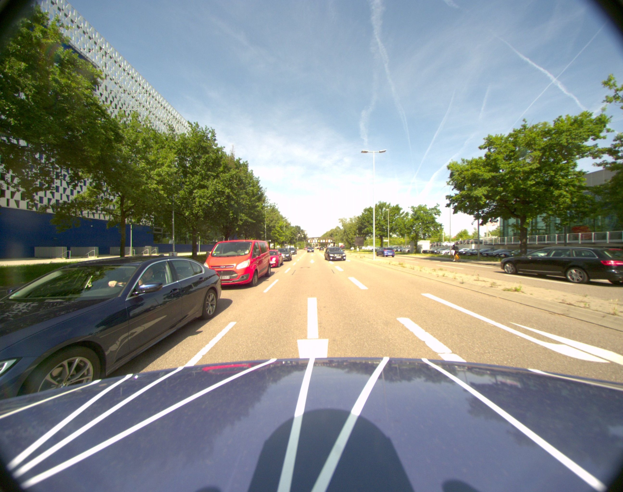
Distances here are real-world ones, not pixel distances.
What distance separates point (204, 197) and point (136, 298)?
22.3m

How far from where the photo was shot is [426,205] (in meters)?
37.7

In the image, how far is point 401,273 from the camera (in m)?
12.1

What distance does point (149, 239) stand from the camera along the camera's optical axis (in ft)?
123

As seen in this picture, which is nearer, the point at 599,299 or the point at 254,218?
the point at 599,299

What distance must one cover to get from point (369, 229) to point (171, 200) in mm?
43661

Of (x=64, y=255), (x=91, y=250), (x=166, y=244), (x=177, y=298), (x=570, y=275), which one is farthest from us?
(x=166, y=244)

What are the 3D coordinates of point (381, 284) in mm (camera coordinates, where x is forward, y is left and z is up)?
(9030, -2844, -1491)

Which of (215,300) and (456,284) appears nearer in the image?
(215,300)

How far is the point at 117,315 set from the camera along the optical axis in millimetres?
2669

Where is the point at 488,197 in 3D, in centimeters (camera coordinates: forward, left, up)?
(1825, -1467, 428)

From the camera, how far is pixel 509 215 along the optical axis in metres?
21.9

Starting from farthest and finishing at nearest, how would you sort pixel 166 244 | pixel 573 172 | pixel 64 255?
pixel 166 244 > pixel 64 255 > pixel 573 172

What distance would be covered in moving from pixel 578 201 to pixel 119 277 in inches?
985

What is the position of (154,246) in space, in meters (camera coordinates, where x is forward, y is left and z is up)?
(38.61, 27.95, 0.42)

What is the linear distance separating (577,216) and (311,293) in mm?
21261

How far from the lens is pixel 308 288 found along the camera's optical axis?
8673mm

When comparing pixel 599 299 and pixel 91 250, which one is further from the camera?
pixel 91 250

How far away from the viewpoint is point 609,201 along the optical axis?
11.4 metres

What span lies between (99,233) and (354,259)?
109 ft

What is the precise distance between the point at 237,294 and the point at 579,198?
73.5 feet

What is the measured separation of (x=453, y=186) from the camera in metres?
21.6

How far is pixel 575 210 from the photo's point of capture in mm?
15980
